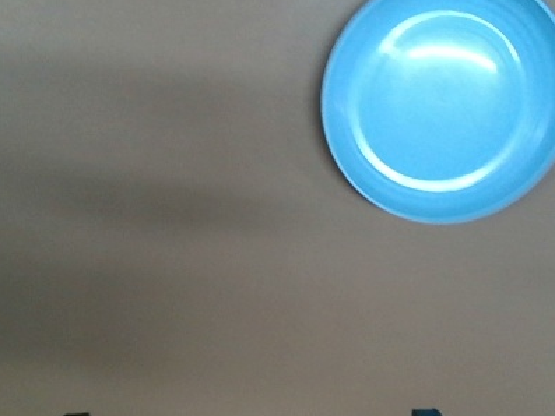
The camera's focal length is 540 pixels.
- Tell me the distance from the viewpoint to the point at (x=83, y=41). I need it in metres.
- ~0.450 m
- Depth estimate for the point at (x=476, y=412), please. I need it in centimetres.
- ~53.1 cm
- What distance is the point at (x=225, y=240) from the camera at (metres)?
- ~0.493 m
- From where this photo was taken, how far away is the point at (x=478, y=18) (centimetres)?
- ~42.2 cm
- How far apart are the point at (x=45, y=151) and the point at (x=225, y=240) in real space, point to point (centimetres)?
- ~17.6 cm
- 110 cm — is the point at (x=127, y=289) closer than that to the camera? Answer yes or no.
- yes
